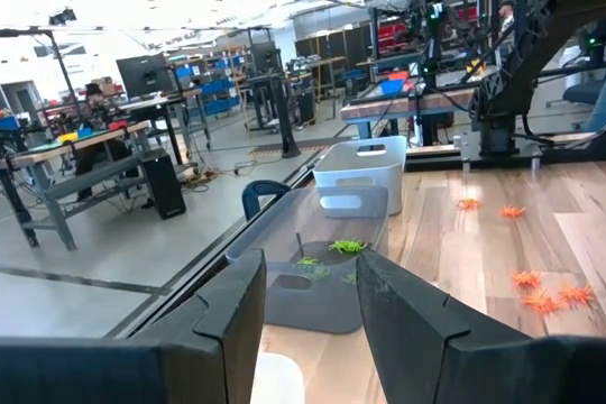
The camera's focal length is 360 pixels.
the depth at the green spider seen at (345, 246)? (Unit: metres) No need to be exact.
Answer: 0.48
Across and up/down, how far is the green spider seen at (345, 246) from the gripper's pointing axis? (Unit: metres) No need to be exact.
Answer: 0.07 right / 0.16 down
